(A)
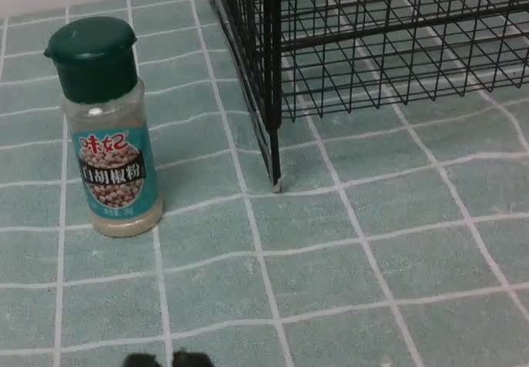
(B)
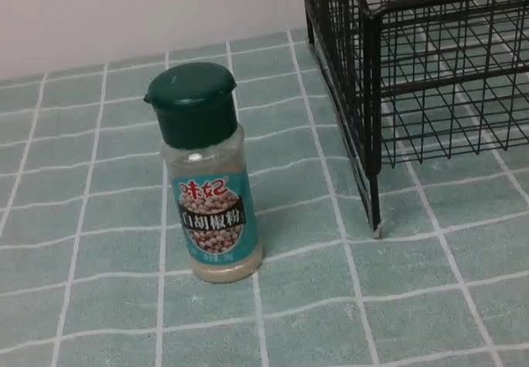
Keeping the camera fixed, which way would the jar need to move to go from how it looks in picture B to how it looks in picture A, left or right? Left
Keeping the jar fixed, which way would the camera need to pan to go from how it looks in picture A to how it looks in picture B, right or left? Left
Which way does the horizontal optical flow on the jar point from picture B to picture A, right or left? Left
